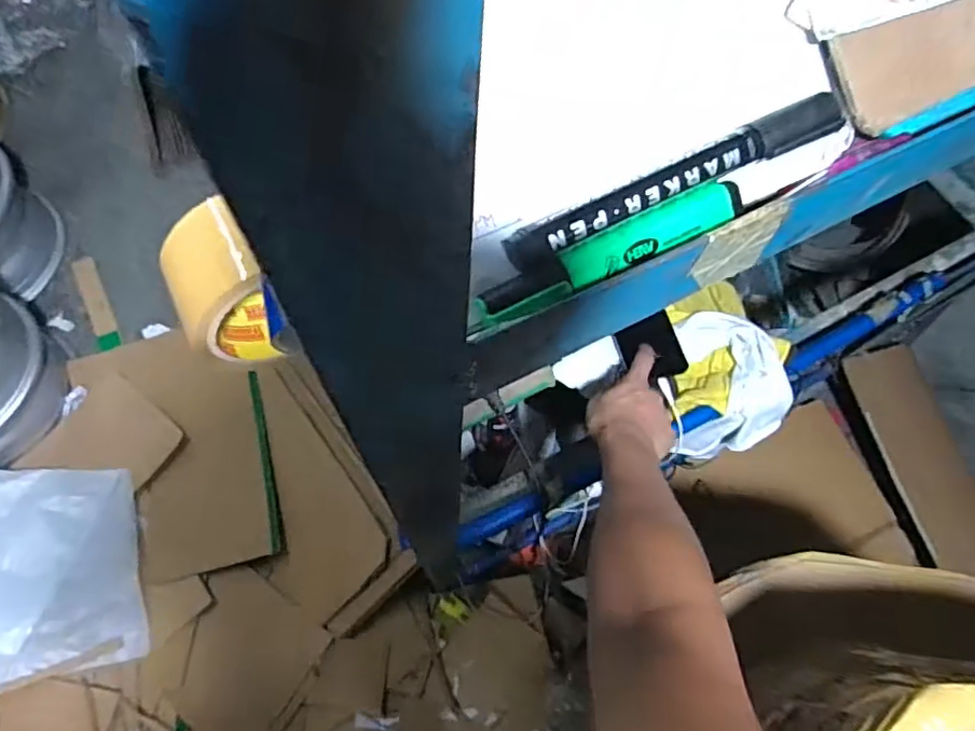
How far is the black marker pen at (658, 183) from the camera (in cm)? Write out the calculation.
Opposite edges: (506, 257), (839, 106)
Real span across the view ≈ 14.0 cm
Span in the image = √((839 − 506)² + (257 − 106)²) = 366 px
Focal length ≈ 620 px
Distance from the camera = focal length × real span / span in the image = 620 × 14.0 / 366 = 23.7 cm
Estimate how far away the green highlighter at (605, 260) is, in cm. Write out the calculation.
Opposite edges: (468, 319), (737, 192)
Real span across the view ≈ 11.1 cm
Span in the image = √((737 − 468)² + (319 − 192)²) = 297 px
Distance from the camera = focal length × real span / span in the image = 620 × 11.1 / 297 = 23.2 cm
